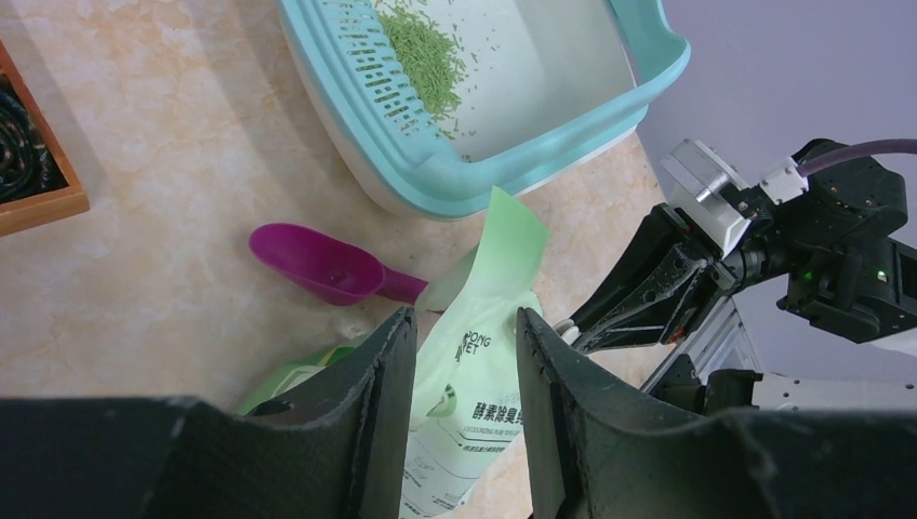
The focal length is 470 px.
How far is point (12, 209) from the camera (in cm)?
29.2
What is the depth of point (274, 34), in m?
0.463
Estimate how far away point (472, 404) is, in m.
0.301
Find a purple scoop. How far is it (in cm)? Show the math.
Location: (329, 265)
Endpoints: (255, 231), (394, 300)
Size in the image = √((394 - 255)² + (300 - 231)²) = 155 px
Real size ≈ 14.2 cm
Distance from the camera = focal length · real size / size in the image = 470 · 14.2 / 155 = 43.1 cm
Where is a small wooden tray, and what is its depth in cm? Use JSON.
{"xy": [39, 210], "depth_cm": 30.9}
